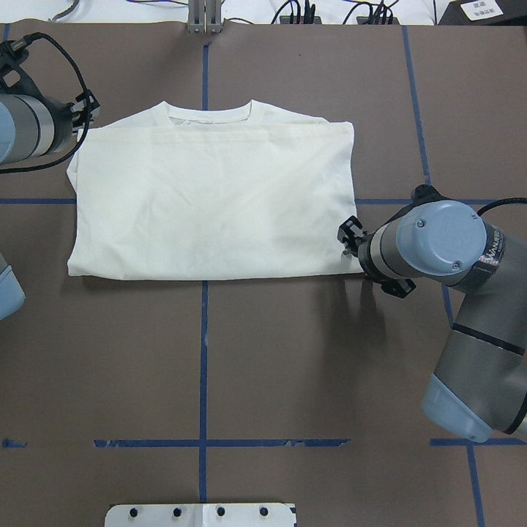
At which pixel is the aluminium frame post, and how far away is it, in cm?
(204, 16), 99.3 cm
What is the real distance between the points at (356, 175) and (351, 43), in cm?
30.2
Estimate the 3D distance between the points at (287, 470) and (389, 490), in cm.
14.9
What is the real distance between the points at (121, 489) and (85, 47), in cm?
82.0
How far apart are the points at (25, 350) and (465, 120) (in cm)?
88.8
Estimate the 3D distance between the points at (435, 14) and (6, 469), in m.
1.276
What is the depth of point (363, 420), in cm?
77.2
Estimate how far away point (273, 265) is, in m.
0.839
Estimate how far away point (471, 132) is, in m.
0.957
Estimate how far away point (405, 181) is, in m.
0.923
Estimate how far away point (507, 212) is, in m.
0.898
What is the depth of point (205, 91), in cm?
98.3
